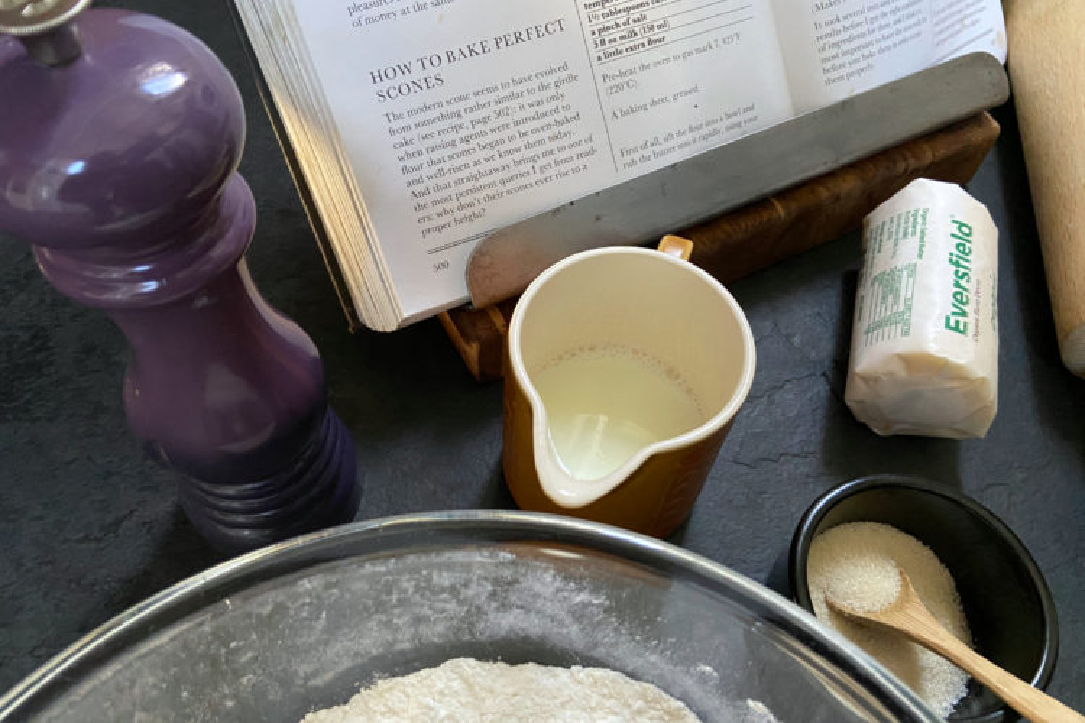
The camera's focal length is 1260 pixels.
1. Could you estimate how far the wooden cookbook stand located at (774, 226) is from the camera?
approximately 21.0 in
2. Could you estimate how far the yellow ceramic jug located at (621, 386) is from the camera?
approximately 19.6 in
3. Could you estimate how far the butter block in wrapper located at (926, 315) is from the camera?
approximately 19.2 in
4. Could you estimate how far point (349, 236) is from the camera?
approximately 19.1 in
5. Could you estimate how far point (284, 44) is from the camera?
approximately 18.2 in
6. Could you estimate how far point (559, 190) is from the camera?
approximately 20.0 in
